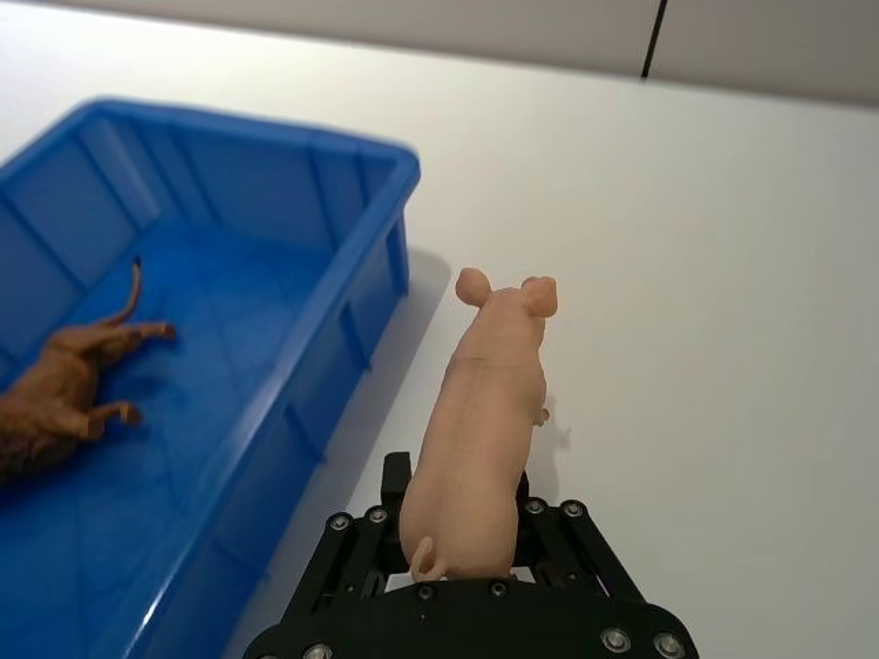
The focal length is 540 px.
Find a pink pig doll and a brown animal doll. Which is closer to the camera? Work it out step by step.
Pink pig doll: at (482, 426), depth ≈ 14.2 cm
Brown animal doll: at (62, 390), depth ≈ 21.6 cm
Comparison: 14.2 < 21.6
Closer: pink pig doll
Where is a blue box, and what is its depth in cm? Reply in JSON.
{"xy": [274, 132], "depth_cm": 24.5}
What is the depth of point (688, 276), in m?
0.276
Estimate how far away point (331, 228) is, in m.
0.274
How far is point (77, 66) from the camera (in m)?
0.436
